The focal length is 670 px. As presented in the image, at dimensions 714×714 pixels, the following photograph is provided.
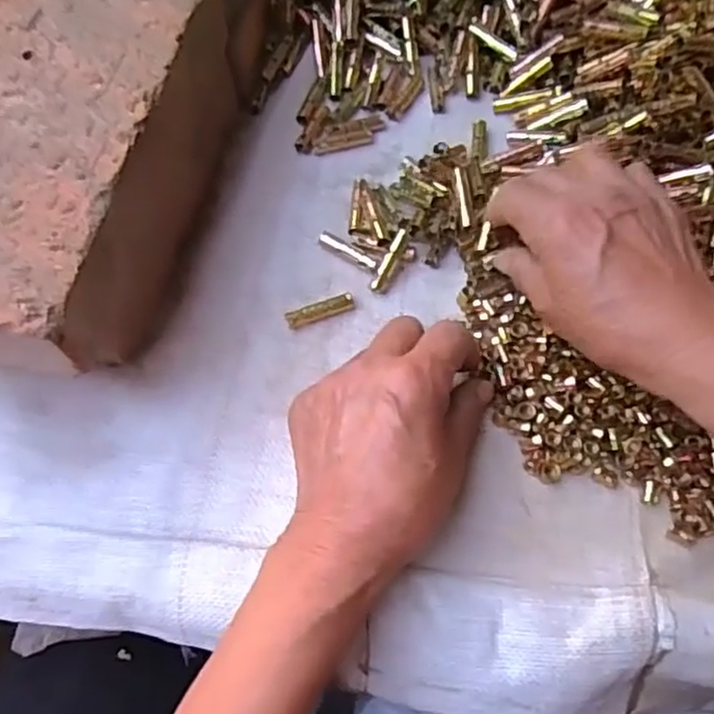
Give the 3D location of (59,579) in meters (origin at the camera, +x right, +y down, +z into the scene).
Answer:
(-0.141, 0.105, 0.322)

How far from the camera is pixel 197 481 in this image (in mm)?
336

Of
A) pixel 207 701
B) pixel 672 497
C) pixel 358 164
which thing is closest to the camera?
pixel 207 701

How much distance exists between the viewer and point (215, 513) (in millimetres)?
329

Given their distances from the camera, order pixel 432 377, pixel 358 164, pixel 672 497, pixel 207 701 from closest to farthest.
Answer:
pixel 207 701 → pixel 432 377 → pixel 672 497 → pixel 358 164

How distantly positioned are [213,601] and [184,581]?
0.016 metres

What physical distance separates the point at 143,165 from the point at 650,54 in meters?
0.314

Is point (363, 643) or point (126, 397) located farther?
point (126, 397)

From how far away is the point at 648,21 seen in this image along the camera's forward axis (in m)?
0.410

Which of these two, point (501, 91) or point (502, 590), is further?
point (501, 91)

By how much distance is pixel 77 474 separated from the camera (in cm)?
33.3

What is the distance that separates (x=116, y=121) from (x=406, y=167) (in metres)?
0.183

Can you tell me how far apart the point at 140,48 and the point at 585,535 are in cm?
32.6

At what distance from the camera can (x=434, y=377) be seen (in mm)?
295

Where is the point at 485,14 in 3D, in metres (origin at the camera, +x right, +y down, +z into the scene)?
(0.092, -0.245, 0.472)

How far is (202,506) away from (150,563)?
0.034 meters

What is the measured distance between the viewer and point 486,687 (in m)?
0.296

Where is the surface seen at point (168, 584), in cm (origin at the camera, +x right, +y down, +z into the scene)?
(-8.8, 10.6, 31.5)

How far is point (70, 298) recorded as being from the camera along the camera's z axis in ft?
0.912

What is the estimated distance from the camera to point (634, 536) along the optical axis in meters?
0.317

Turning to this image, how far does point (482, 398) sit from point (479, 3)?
30.3 centimetres

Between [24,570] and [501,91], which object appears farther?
[501,91]

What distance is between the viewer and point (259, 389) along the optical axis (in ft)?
1.190
